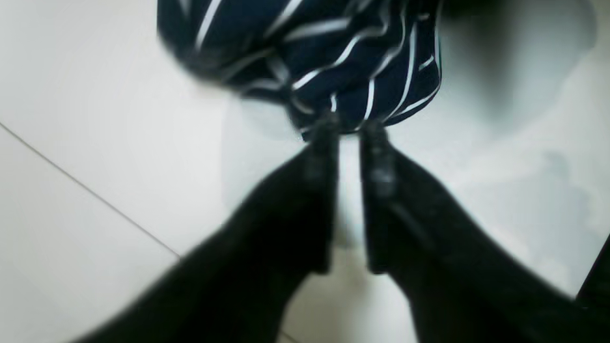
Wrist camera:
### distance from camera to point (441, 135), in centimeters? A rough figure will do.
Roughly 24 cm from the viewpoint.

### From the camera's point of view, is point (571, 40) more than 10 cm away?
Yep.

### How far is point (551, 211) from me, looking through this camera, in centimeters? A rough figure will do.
Estimated at 22 cm.

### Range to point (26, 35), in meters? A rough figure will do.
0.30 m from the camera.

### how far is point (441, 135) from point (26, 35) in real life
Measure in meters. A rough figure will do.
Roughly 0.32 m in a straight line.

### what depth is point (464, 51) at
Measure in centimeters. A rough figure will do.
25 cm, roughly.

